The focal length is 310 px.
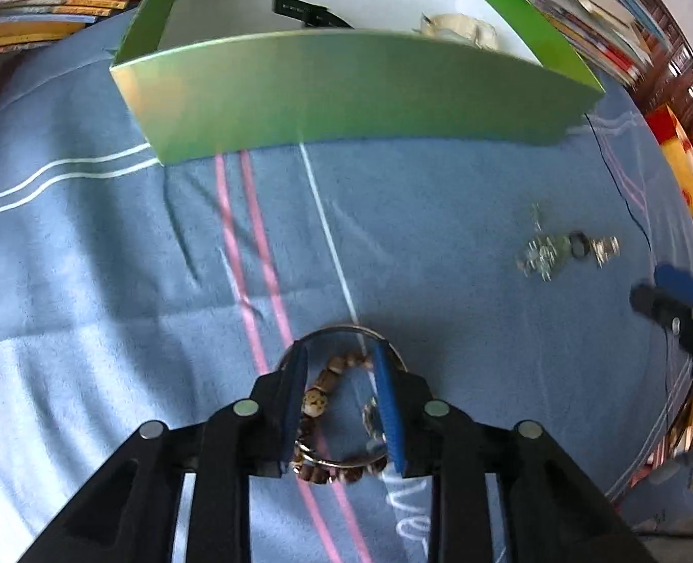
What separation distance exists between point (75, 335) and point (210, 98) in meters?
0.131

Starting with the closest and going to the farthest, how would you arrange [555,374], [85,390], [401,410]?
[401,410] → [85,390] → [555,374]

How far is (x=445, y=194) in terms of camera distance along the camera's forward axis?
165 millimetres

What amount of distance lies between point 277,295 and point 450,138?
5.56 inches

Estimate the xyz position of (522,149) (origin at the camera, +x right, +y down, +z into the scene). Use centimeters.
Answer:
(12.9, -9.5, 18.8)

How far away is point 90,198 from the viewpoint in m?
0.126

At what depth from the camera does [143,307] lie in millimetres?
124

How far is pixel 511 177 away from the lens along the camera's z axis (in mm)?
178

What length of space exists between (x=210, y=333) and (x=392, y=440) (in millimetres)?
93

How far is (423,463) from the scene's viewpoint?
6.3 cm

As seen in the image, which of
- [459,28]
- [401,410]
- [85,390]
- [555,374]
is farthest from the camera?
[459,28]

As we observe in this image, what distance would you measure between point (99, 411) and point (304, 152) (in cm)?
17.2

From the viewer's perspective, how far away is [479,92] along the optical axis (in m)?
0.132

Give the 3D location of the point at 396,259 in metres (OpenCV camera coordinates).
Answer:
(0.024, -0.011, 0.151)

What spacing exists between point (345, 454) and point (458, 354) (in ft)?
0.235

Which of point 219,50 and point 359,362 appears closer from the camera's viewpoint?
point 219,50

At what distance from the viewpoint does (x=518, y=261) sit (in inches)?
6.46

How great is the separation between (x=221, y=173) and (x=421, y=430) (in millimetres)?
145

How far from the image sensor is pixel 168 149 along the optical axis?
125 millimetres

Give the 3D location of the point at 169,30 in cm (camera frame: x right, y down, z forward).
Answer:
(-11.1, -15.8, 12.6)

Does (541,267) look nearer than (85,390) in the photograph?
No

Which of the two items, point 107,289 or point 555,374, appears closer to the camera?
point 107,289

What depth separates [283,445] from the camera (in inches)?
2.59
